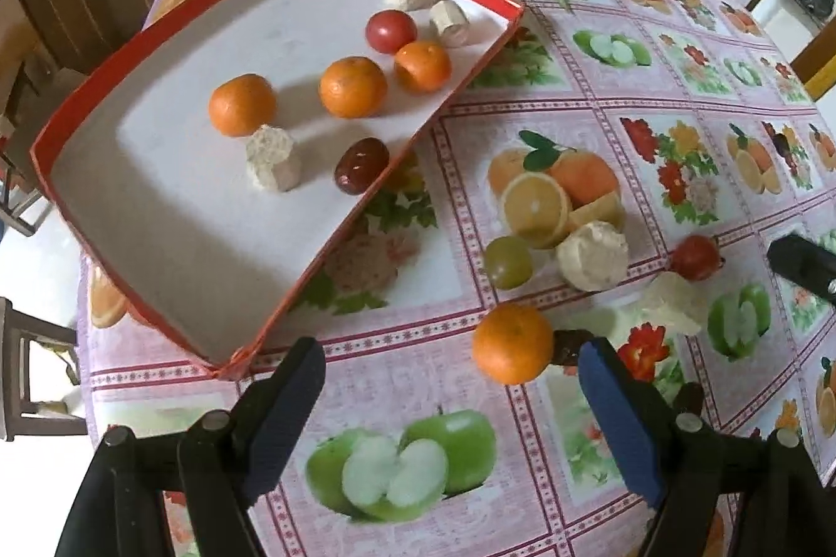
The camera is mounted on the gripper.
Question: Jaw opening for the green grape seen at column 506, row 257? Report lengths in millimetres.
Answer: 22 millimetres

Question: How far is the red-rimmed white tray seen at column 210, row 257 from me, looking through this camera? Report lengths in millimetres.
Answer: 156 millimetres

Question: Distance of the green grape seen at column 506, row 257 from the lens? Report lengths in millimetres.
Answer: 177 millimetres

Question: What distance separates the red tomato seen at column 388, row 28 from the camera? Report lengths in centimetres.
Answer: 20.4 centimetres

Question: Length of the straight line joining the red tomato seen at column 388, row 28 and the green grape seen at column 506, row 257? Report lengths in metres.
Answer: 0.150 metres

